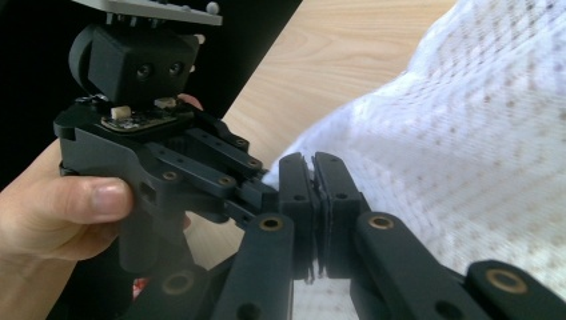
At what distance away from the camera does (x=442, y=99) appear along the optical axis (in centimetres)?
13.4

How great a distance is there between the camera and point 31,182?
14.3 cm

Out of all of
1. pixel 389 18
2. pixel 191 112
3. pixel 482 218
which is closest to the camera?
pixel 482 218

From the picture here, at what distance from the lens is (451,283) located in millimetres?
49

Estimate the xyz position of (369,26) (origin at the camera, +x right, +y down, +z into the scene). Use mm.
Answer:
(77, -119, 256)

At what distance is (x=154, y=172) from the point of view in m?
0.12

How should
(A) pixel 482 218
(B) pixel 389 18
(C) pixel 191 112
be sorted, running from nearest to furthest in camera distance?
(A) pixel 482 218
(C) pixel 191 112
(B) pixel 389 18

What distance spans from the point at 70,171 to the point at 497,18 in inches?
7.73

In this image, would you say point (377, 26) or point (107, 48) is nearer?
point (107, 48)

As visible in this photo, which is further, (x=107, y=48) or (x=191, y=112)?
(x=191, y=112)

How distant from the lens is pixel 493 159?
114 mm

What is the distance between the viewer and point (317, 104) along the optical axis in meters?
0.26

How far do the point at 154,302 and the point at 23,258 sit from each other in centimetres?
16.2

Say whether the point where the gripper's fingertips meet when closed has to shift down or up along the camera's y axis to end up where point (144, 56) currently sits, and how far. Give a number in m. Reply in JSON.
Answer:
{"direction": "up", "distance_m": 0.053}

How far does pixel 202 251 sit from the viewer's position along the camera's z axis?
0.950 ft

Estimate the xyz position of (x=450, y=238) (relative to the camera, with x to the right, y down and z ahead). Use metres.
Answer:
(0.071, 0.033, 0.122)

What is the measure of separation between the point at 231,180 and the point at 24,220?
0.341ft

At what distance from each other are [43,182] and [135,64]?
0.234 ft

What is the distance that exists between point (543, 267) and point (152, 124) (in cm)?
17.4

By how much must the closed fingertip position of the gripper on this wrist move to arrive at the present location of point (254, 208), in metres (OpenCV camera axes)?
(-0.021, 0.015, 0.015)

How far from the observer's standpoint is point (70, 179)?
0.13 meters

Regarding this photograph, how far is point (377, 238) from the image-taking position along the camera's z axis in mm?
63

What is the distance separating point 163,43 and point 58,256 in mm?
131

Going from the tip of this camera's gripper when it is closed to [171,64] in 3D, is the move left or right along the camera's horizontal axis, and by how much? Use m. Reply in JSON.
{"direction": "left", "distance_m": 0.064}

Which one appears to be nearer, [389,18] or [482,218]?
[482,218]

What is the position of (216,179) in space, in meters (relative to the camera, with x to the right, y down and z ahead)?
(-0.029, 0.009, 0.127)

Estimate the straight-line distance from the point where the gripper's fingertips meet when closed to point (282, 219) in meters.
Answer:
0.04
